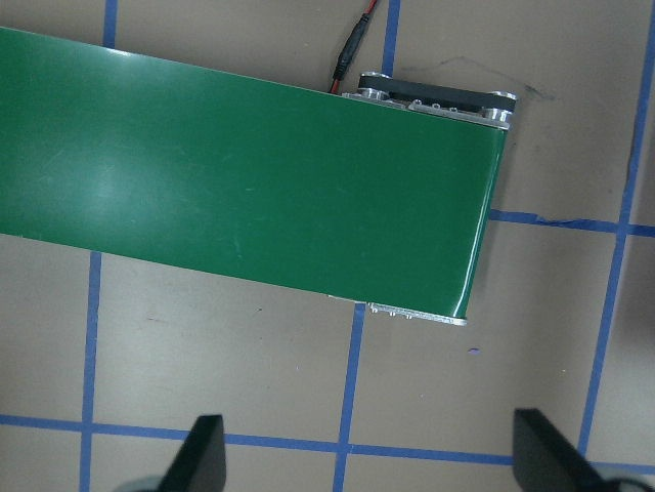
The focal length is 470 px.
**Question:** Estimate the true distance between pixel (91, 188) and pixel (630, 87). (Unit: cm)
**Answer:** 47.1 cm

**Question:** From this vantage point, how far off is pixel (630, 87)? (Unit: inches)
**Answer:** 16.9 in

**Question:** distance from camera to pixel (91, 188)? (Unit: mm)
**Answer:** 356 mm

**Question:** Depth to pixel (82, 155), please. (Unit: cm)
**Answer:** 35.3 cm

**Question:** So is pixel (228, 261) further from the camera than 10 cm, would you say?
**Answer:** Yes

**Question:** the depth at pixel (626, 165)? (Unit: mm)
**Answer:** 438 mm

